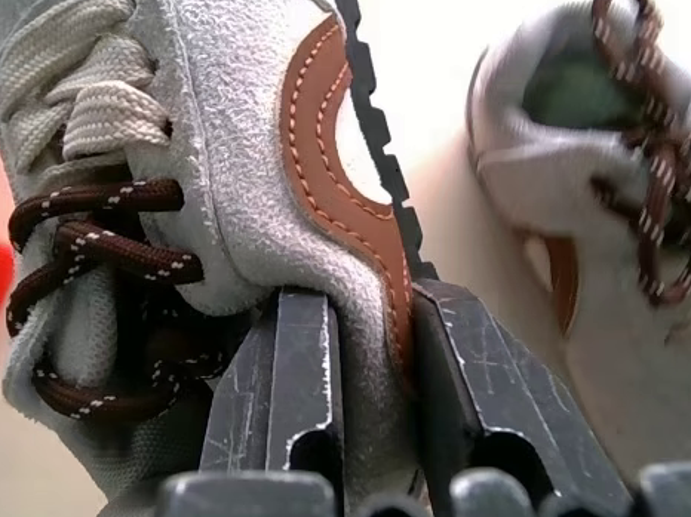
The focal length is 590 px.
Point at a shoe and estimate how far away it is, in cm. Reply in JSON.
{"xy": [189, 163], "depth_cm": 8.2}
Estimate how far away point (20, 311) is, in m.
0.09
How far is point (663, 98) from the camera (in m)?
0.13
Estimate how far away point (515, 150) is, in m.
0.16
